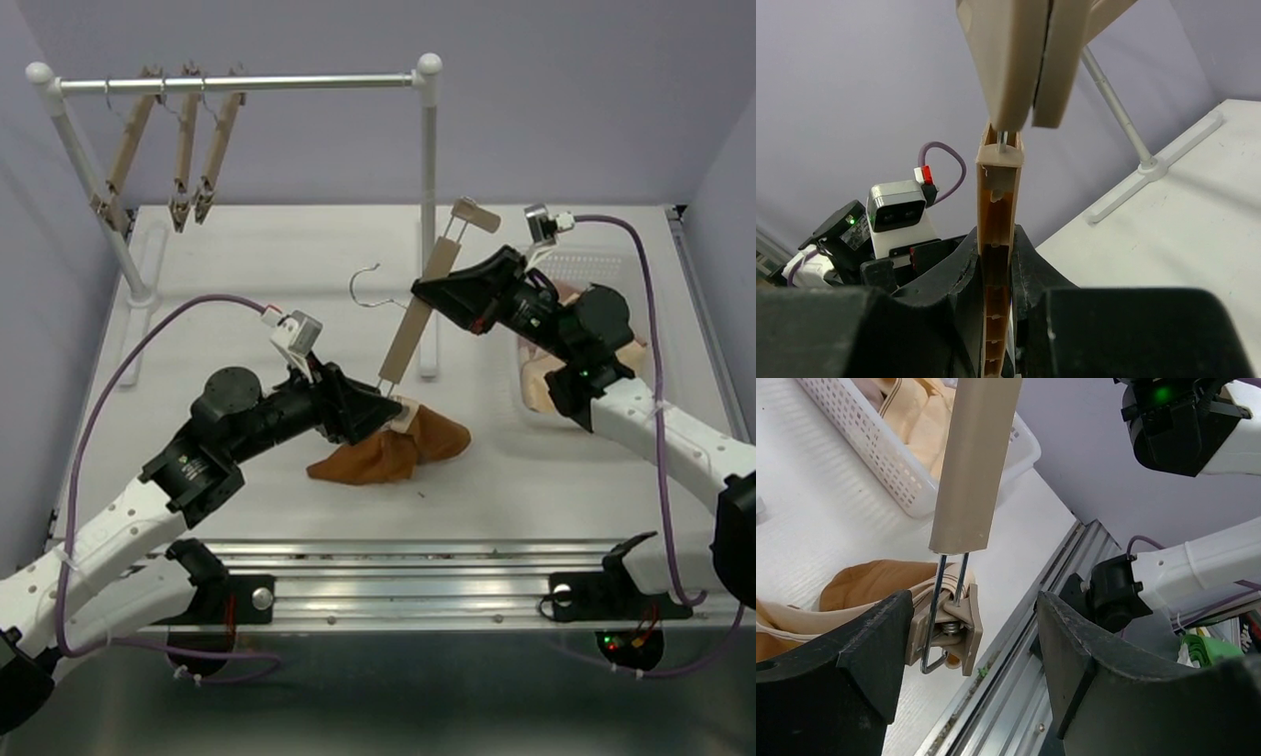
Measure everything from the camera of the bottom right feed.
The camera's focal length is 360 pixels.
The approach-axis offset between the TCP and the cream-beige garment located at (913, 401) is 408 mm.
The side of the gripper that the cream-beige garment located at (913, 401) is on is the left.
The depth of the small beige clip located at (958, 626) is 159 mm.
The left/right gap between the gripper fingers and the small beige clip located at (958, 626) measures 8 mm left.
